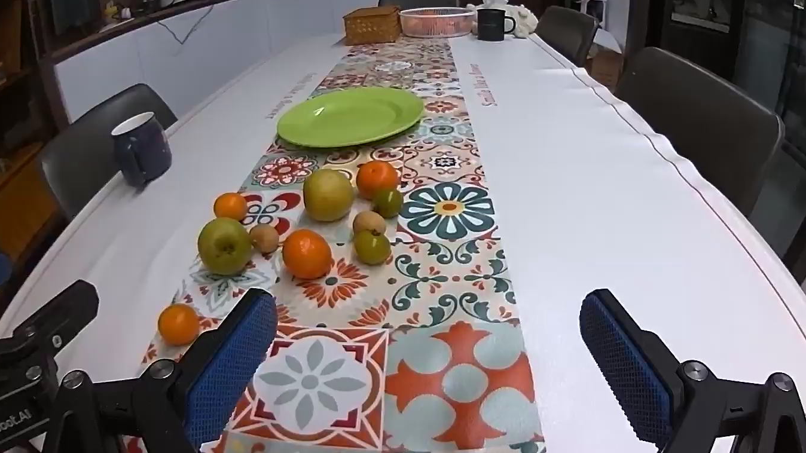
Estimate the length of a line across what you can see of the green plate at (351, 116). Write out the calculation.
Real size ≈ 22.0 cm
Edges: (277, 128), (423, 105)
Apparent size = √((423 - 277)² + (128 - 105)²) = 148 px
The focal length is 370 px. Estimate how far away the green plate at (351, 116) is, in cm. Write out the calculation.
Depth = focal length · real size / apparent size = 370 · 22.0 / 148 = 55.0 cm
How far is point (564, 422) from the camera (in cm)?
17.3
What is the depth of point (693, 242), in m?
0.29
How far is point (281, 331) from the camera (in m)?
0.24
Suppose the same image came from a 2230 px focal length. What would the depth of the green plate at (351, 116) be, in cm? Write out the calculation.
Depth = focal length · real size / apparent size = 2230 · 22.0 / 148 = 331.5 cm
